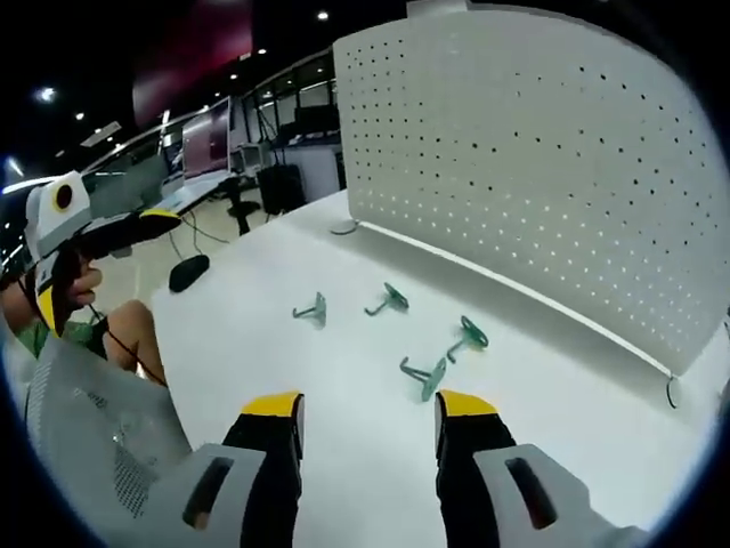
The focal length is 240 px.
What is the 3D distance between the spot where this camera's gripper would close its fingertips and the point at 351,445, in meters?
0.094

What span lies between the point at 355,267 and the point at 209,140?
2.097 feet

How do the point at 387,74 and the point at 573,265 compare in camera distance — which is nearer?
the point at 573,265

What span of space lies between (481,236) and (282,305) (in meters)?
0.287

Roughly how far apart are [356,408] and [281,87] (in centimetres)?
574.6

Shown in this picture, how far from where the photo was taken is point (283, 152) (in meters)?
2.342

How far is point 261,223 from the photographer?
2.434 metres

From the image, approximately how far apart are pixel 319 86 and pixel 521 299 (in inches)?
192.99

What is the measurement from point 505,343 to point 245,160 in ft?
18.253

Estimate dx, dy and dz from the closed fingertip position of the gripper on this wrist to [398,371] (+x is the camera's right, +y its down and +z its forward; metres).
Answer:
(0.018, 0.032, 0.095)

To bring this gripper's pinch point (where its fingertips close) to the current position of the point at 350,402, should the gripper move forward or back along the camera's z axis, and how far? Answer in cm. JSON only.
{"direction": "forward", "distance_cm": 7.3}

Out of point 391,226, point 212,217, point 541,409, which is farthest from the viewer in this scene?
point 212,217

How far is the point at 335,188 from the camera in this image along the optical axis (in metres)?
2.192

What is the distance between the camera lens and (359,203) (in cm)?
43.9

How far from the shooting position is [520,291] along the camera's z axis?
0.294m

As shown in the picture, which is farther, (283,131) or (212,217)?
(212,217)

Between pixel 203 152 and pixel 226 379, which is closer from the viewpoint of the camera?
pixel 226 379

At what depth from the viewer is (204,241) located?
7.382ft

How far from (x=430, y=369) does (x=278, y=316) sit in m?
0.193

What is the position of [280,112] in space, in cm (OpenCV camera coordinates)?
(-194.3, -372.5, 407.0)

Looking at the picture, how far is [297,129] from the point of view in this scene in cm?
228.0

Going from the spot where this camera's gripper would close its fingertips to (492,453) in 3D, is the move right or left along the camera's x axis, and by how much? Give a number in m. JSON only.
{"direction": "right", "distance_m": 0.023}

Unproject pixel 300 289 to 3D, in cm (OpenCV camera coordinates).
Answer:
(-9.5, 1.0, 33.0)

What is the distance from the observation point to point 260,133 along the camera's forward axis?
4.476 m

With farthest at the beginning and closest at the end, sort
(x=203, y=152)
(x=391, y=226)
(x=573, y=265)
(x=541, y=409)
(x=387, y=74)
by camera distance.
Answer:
(x=203, y=152), (x=391, y=226), (x=387, y=74), (x=573, y=265), (x=541, y=409)

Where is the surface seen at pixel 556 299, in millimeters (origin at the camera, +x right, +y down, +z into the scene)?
(258, 24, 258)

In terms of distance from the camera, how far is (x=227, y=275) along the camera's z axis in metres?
0.372
